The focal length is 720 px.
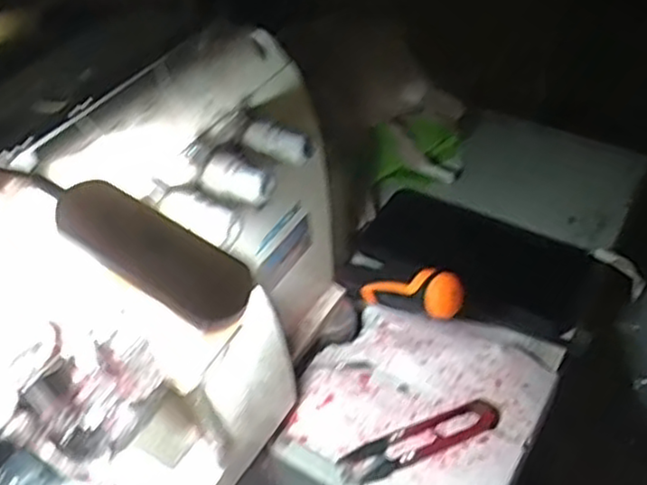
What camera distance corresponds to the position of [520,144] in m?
0.643

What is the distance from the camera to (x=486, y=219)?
23.29 inches

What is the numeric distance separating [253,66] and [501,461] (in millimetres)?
276

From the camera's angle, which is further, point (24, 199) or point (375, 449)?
point (375, 449)

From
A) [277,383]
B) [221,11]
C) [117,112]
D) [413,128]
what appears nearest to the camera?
[117,112]

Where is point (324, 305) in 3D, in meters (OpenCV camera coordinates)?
(0.001, 0.045, 0.514)

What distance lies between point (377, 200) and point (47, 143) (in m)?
0.364

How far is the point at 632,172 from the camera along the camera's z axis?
628mm

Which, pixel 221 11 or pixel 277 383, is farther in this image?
pixel 221 11

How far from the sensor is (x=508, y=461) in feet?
1.456

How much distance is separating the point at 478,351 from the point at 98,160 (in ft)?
0.937

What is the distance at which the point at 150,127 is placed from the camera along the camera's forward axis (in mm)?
328

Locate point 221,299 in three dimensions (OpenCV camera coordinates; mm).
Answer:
(-36, 20, 256)

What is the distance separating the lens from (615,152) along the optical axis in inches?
24.96

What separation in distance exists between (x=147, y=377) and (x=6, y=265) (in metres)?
0.090

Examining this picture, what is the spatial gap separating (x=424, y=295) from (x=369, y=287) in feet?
0.174

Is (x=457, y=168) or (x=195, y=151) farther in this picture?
(x=457, y=168)

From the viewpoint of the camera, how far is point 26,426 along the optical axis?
308 mm

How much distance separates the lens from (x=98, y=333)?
0.310m

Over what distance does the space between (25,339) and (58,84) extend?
12.7cm

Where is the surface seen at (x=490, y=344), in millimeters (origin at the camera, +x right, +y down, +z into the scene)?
(113, 69, 494)

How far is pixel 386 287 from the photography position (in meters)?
0.480

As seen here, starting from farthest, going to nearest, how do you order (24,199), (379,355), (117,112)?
(379,355) > (117,112) > (24,199)
